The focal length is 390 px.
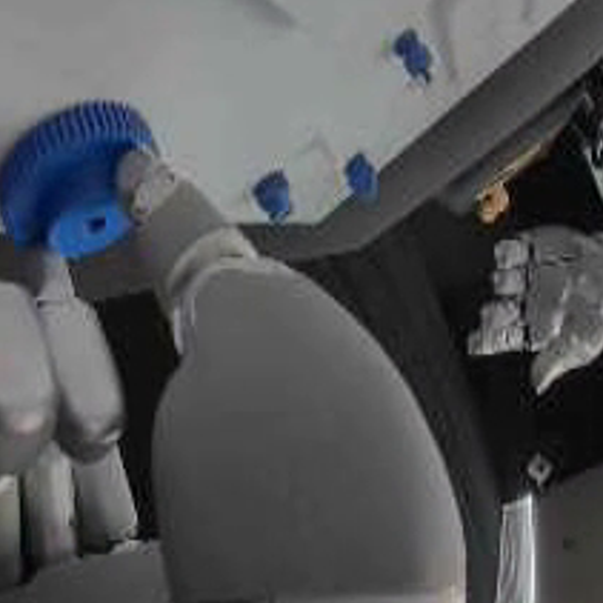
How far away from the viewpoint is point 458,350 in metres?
2.79

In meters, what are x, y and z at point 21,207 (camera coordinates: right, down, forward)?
(-0.087, -0.027, 0.098)

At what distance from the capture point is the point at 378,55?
18.3 cm

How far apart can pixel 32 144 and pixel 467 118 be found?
418 mm

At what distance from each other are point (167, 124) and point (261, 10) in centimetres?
4.9

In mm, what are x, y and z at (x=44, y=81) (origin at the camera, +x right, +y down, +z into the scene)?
(-65, -51, 82)

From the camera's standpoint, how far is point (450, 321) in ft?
9.26

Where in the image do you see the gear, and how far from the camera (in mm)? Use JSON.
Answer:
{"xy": [67, 172], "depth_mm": 104}

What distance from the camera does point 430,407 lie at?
1818 millimetres

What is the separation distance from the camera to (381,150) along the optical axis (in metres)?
0.31

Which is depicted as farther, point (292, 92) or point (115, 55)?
point (292, 92)

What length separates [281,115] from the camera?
179 mm

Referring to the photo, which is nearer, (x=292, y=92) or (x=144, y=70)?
(x=144, y=70)

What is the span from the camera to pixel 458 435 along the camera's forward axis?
211.0 centimetres

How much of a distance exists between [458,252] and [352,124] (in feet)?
9.06

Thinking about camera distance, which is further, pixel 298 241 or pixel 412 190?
pixel 412 190

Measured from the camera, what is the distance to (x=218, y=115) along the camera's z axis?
149 mm

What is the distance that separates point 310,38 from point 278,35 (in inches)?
0.71
